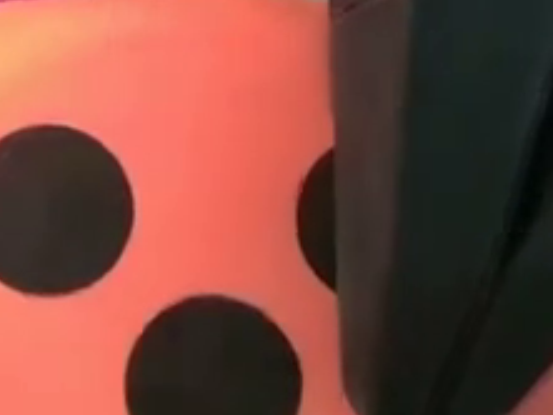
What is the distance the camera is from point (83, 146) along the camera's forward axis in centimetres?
7.5

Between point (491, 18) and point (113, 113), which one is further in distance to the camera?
point (113, 113)

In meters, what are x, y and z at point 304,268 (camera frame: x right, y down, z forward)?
(0.002, 0.006, 0.079)

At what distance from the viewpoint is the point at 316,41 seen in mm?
80

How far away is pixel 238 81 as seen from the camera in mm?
79

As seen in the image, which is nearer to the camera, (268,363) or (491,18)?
(491,18)

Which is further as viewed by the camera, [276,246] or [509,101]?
[276,246]

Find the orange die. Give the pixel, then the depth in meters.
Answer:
(176, 296), 0.077 meters

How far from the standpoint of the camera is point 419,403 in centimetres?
6.7

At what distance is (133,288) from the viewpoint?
0.076 m

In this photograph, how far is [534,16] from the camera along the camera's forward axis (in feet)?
0.174

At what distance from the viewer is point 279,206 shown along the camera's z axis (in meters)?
0.079

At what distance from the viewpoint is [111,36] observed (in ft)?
0.251

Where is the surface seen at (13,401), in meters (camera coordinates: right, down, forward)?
(-0.024, 0.018, 0.074)

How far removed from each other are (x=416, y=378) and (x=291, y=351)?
0.016m

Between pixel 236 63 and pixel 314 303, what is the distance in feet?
0.079
